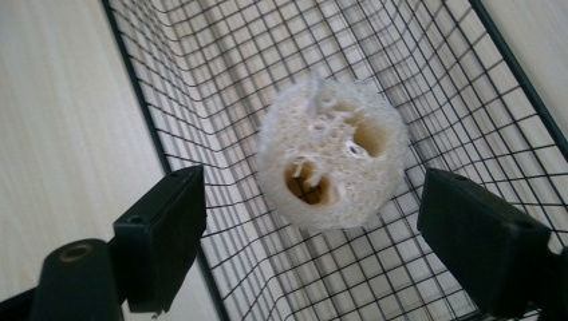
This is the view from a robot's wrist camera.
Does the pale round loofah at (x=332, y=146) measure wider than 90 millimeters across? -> no
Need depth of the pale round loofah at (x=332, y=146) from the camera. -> It's 11.3 centimeters away.
